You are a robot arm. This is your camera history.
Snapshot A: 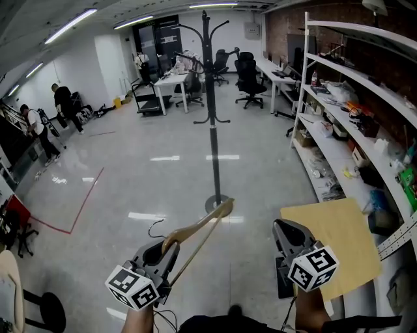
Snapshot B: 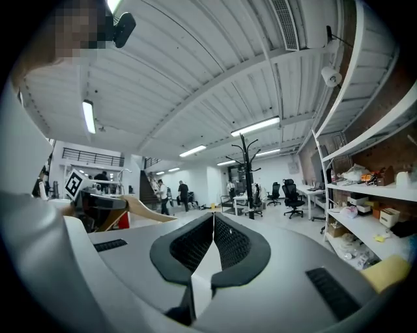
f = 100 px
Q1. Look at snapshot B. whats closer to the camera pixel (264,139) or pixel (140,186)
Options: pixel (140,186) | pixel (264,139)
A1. pixel (264,139)

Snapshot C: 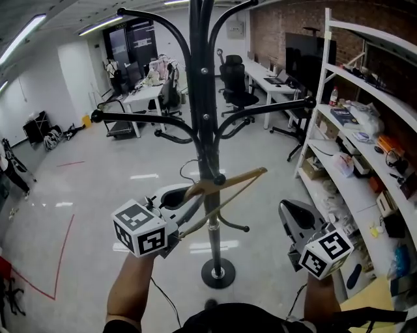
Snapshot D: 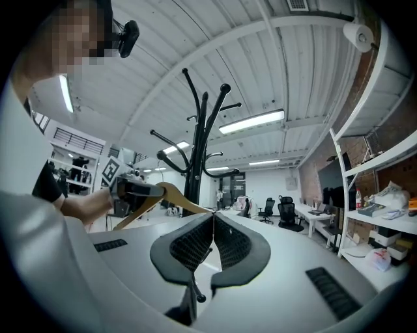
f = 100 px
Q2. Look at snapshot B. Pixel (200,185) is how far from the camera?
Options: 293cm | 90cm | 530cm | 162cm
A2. 530cm

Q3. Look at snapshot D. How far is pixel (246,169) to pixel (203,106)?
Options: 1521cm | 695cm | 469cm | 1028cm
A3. 469cm

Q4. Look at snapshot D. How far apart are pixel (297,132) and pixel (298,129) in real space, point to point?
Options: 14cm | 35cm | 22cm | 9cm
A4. 14cm

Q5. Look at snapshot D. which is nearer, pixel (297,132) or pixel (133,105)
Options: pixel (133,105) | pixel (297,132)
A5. pixel (133,105)

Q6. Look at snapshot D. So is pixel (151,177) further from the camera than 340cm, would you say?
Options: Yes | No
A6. Yes

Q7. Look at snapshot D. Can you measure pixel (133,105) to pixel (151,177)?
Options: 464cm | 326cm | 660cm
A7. 464cm

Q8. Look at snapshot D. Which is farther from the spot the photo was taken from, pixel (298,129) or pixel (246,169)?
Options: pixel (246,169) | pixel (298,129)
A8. pixel (246,169)

